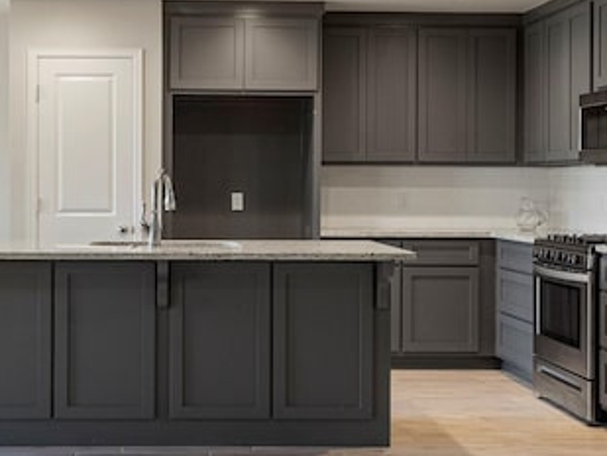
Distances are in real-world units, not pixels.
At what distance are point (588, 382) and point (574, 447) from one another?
1.74 ft

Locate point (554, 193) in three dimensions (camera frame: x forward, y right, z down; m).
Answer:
(7.56, 1.76, -0.25)

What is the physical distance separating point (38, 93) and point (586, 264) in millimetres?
3422

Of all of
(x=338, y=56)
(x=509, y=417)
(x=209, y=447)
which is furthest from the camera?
(x=338, y=56)

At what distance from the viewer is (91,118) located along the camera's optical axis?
6.51m

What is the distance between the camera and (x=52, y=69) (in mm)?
6453

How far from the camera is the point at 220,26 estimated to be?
664 centimetres

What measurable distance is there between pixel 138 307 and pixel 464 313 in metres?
2.97

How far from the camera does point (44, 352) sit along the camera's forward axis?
15.0ft

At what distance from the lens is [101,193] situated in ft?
21.5

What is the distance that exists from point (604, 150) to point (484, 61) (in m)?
1.57

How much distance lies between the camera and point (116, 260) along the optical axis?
4562 mm

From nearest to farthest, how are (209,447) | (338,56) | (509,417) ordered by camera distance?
(209,447)
(509,417)
(338,56)

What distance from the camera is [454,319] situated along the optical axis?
275 inches

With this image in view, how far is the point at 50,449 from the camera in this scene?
459 centimetres

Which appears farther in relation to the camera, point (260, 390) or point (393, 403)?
point (393, 403)

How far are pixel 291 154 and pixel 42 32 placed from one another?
1.95 meters

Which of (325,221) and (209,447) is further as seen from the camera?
(325,221)

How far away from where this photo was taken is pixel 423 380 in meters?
6.62

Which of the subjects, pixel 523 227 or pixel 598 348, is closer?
pixel 598 348

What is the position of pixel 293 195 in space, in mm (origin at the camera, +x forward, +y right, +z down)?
(7316, -73, -228)

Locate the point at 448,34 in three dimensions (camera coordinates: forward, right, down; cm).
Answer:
(726, 99, -134)

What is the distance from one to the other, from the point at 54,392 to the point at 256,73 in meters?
2.86
